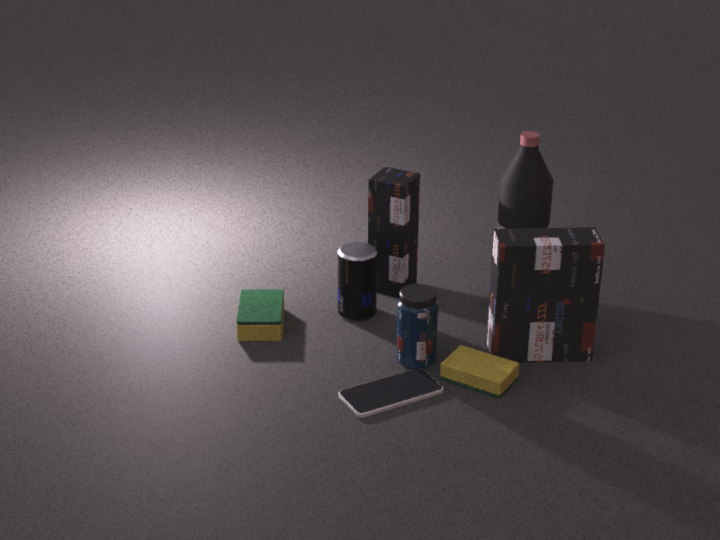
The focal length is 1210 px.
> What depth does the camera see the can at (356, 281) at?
Somewhere near 6.6 ft.
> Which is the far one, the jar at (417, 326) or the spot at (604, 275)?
The spot at (604, 275), it's more distant.
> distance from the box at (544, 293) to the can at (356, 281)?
Best guess: 1.1 ft.
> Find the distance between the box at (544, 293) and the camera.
Depth: 6.2 ft.
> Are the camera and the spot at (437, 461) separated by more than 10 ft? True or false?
False
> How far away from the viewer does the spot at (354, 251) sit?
6.6 ft or so.
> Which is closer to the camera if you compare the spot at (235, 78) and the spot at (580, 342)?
The spot at (580, 342) is in front.
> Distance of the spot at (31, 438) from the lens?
It's roughly 5.7 ft from the lens.
